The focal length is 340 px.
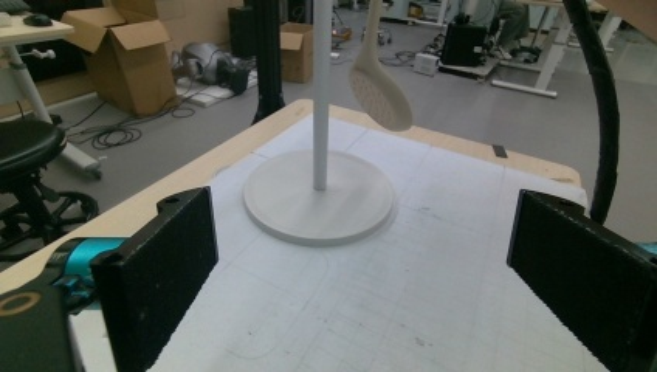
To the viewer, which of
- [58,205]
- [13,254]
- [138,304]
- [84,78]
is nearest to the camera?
[138,304]

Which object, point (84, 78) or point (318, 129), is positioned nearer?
point (318, 129)

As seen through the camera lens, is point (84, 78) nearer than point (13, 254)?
No

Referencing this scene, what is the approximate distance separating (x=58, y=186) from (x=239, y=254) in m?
1.552

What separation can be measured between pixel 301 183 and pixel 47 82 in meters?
2.435

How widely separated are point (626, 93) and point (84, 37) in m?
4.006

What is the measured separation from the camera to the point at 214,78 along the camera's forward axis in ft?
7.848

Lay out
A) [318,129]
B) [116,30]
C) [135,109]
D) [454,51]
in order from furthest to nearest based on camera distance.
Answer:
[454,51] → [135,109] → [116,30] → [318,129]

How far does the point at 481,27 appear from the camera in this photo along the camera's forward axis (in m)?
2.832

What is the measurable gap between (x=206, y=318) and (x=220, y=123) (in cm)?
187.7

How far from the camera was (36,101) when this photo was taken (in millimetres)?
1468

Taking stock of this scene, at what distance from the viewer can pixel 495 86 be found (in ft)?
9.396

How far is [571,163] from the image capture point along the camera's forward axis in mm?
1873

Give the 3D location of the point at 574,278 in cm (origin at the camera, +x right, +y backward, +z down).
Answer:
(4.9, -6.6, 1.8)

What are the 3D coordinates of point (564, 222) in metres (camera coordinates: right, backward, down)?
(0.048, -0.068, 0.007)

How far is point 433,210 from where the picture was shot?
18.34 inches

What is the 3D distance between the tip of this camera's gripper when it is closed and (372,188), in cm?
37.2

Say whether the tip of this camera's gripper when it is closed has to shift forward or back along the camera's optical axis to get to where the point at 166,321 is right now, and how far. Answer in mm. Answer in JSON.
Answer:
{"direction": "back", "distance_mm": 43}

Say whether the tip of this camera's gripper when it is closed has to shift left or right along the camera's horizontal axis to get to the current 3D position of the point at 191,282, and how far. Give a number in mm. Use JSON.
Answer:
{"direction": "left", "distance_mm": 43}

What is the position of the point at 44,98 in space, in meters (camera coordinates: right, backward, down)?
(-1.791, -2.099, -0.552)

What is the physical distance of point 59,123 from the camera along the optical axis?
6.344 feet

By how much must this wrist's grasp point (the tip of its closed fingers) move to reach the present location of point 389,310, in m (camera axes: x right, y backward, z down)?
(0.051, -0.221, 0.117)

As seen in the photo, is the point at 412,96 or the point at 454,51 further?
the point at 454,51

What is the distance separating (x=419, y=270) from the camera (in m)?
0.378

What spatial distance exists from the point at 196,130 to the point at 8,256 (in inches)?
41.68

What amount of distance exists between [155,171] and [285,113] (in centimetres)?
114.5

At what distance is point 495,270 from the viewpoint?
38.3cm
